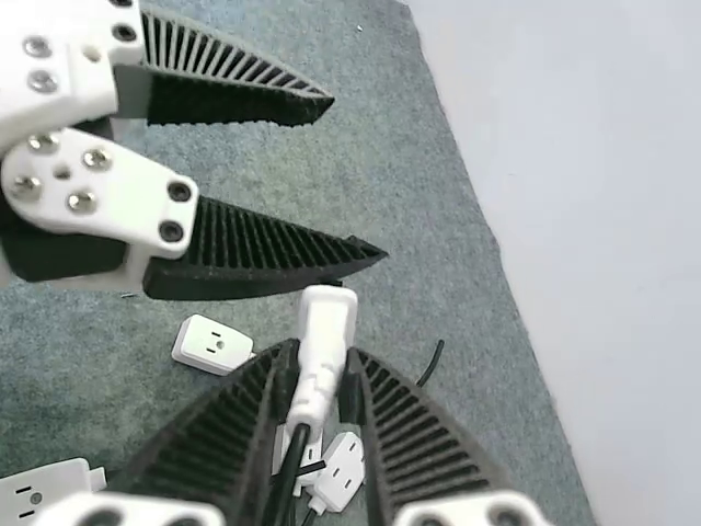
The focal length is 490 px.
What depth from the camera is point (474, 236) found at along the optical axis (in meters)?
0.553

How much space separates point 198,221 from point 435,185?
455 millimetres

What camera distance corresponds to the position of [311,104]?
16.2cm

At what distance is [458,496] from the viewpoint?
0.253ft

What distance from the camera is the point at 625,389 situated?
1.468 feet

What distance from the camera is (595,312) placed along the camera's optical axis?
1.544ft

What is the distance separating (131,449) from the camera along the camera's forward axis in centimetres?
30.4

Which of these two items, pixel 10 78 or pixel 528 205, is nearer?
pixel 10 78

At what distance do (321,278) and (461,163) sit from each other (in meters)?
0.487

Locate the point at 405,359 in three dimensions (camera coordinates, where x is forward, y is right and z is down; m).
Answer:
(0.436, 0.040, 0.085)

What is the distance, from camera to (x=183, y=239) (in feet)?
0.378

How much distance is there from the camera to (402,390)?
10.8 centimetres

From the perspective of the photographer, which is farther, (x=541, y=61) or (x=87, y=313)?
(x=541, y=61)

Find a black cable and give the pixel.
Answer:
(288, 477)

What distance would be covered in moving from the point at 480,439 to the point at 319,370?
0.361 m

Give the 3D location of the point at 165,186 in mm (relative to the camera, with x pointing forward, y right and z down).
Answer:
(115, -45, -18)

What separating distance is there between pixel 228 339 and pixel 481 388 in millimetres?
246

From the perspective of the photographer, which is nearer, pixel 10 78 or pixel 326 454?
pixel 10 78
